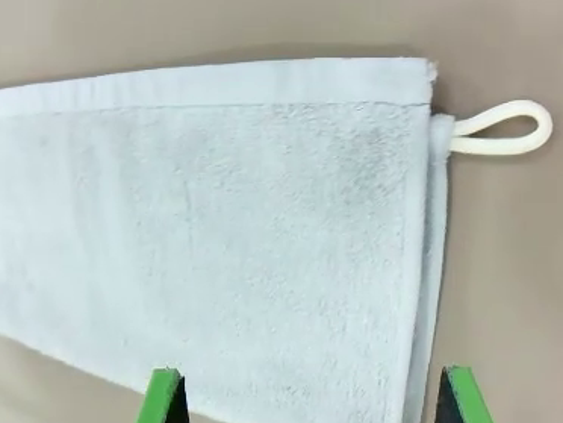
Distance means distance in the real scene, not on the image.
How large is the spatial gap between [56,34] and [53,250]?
13.3 cm

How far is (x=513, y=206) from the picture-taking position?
195mm

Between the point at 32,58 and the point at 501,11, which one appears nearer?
the point at 501,11

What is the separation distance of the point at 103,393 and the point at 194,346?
0.342 feet

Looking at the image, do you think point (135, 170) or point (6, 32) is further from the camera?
point (6, 32)

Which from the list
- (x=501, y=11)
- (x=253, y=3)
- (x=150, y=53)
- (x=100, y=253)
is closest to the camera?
(x=501, y=11)

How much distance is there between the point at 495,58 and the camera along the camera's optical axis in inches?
7.39

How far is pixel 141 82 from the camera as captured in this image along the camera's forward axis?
10.35 inches

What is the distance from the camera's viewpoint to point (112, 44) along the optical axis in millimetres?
273

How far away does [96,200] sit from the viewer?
296mm

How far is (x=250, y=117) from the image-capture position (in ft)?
0.778

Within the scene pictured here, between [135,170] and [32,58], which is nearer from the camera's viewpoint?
[135,170]

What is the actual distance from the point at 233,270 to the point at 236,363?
0.160 feet

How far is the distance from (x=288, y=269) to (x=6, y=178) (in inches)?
8.33

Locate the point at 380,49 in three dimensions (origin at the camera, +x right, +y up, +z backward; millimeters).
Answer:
(39, 64, -208)

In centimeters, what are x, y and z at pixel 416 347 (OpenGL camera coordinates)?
(5.7, -5.7, -22.0)

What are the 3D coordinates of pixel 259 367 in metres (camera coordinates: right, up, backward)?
(-0.011, -0.076, -0.263)

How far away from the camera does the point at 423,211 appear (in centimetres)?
20.7

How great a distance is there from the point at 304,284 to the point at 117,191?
0.381ft

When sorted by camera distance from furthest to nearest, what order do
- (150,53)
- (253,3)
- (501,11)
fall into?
1. (150,53)
2. (253,3)
3. (501,11)

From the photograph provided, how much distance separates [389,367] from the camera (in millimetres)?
224

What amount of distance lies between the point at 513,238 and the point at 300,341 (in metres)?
0.108

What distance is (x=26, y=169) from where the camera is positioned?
323 mm
